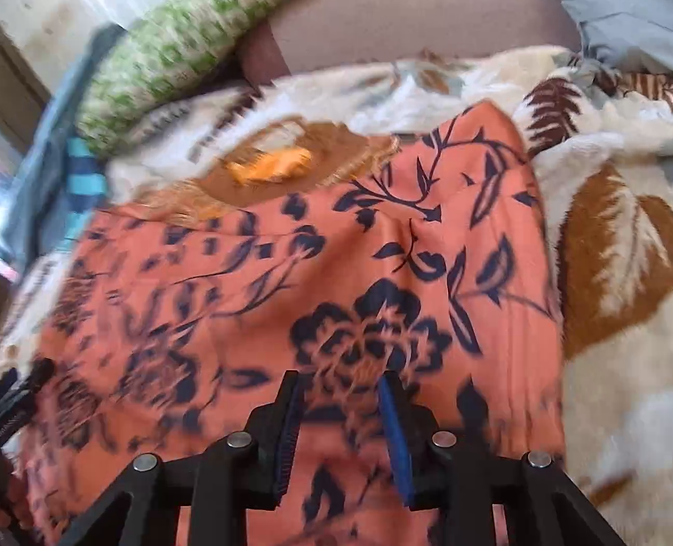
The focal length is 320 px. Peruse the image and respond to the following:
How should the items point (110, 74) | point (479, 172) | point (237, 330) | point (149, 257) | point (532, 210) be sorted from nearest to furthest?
point (532, 210) < point (479, 172) < point (237, 330) < point (149, 257) < point (110, 74)

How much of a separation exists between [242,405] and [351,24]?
47.4cm

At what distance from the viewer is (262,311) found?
0.550 ft

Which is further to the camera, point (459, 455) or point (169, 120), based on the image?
point (169, 120)

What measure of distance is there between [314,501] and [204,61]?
541 millimetres

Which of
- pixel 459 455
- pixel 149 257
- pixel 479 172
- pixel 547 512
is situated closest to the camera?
pixel 547 512

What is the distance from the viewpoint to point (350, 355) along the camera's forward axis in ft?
0.50

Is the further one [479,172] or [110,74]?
[110,74]

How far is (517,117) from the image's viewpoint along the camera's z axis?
0.21 meters

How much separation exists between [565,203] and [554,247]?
4.0cm

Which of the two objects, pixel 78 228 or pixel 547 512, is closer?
pixel 547 512

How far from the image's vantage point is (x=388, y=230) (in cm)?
17.0

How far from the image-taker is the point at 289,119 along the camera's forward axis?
329 millimetres

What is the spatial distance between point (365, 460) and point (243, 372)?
0.08 m

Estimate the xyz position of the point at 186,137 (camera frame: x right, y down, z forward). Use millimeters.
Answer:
(-215, -199, 394)

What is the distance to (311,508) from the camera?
0.12 metres

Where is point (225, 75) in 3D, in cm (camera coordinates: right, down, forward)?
(-20.4, -37.1, 48.4)

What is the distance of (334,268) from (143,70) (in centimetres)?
47.6

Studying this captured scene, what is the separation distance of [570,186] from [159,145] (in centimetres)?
52.0

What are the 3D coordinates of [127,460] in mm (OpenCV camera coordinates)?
(-137, 118, 146)

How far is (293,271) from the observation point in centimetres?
17.3

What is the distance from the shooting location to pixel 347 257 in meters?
0.17

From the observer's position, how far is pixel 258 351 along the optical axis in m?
0.16
